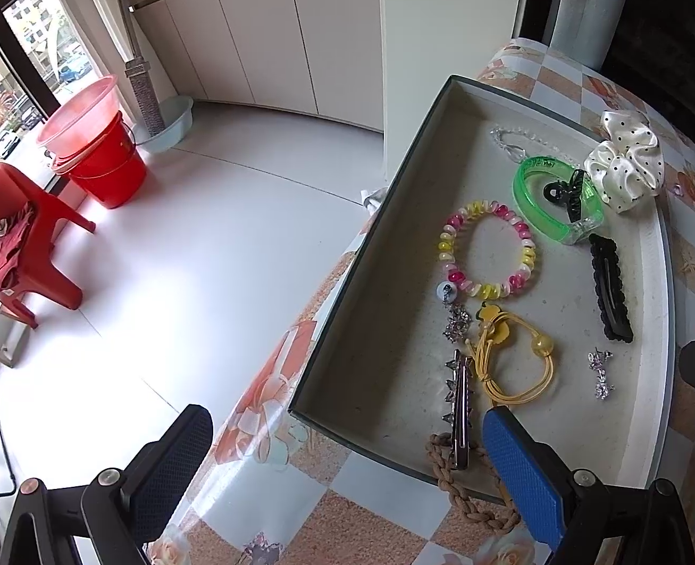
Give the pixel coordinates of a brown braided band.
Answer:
(461,496)

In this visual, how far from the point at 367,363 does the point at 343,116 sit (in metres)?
1.005

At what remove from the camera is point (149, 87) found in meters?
0.980

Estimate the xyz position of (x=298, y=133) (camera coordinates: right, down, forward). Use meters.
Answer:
(-0.175, -0.535, 1.084)

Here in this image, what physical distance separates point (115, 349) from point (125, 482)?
3.312 feet

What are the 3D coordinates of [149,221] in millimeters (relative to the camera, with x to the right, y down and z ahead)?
(-704, -235, 1011)

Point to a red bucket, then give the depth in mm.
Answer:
[105, 163], 901 mm

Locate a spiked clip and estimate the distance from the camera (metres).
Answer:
[461, 408], 0.151 metres

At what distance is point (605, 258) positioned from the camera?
184 millimetres

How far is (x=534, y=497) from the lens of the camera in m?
0.061

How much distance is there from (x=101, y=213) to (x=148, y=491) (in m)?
1.462

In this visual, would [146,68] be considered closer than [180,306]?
No

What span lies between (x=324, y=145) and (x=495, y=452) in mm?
1092

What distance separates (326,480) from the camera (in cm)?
15.0

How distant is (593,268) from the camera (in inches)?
7.34

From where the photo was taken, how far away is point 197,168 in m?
1.093

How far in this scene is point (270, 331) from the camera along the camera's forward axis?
2.626 feet

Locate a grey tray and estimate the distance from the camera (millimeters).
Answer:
(370, 333), 180 millimeters

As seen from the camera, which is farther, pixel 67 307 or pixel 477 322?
pixel 67 307

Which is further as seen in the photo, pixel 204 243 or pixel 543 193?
pixel 204 243

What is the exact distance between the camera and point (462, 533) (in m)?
0.131
